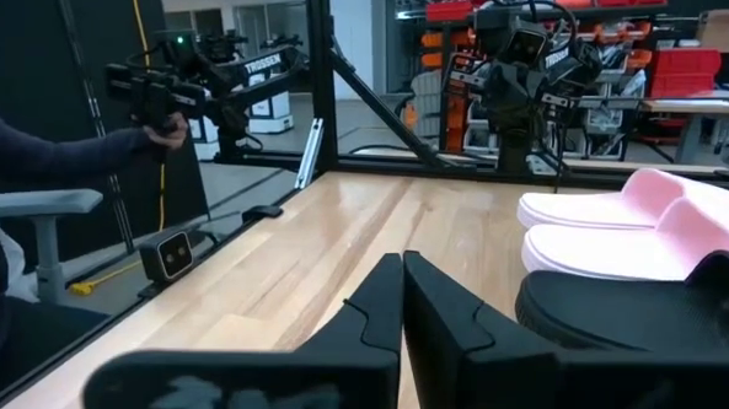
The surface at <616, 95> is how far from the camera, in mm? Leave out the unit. 1954
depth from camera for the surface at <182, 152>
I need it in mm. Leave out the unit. 2519
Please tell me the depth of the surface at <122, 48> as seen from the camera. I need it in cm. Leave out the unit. 212.5
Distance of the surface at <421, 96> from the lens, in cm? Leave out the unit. 279.2
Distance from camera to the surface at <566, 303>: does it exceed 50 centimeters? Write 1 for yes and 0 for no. 0
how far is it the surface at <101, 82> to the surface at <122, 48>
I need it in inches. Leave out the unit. 8.9
